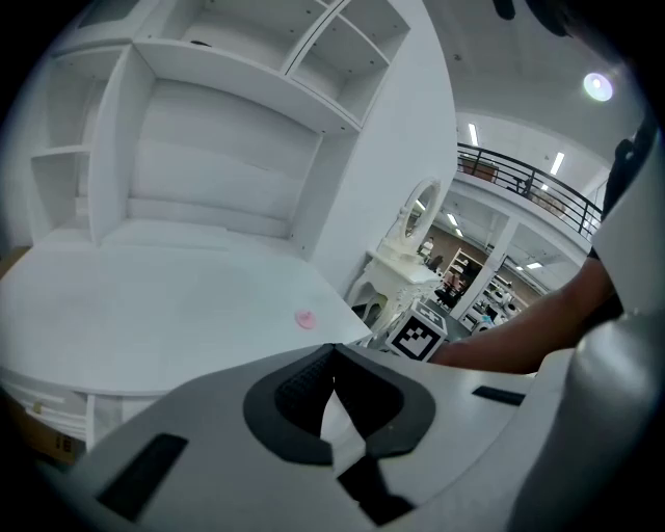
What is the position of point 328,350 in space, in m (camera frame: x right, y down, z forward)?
(-0.001, 0.053, 0.093)

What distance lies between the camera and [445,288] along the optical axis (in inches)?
137.98

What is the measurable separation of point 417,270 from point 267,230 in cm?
127.1

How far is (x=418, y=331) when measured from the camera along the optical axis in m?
0.195

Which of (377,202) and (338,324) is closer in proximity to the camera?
(338,324)

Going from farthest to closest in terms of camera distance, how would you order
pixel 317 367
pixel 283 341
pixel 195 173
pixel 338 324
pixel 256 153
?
pixel 256 153 → pixel 195 173 → pixel 338 324 → pixel 283 341 → pixel 317 367

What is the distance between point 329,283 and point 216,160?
3.283ft

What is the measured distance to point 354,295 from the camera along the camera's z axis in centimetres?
138.6

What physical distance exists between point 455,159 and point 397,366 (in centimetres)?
225.5

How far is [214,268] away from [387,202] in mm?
1102

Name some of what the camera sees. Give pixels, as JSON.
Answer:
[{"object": "white shelves", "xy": [208, 83]}]

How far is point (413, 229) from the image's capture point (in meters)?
1.649

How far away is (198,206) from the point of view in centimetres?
46.2

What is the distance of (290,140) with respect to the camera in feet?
1.720

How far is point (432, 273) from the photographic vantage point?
155.9cm

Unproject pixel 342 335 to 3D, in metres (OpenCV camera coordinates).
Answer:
(0.026, 0.156, 0.344)

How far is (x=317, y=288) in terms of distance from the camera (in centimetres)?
47.9

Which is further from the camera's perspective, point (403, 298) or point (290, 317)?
point (403, 298)
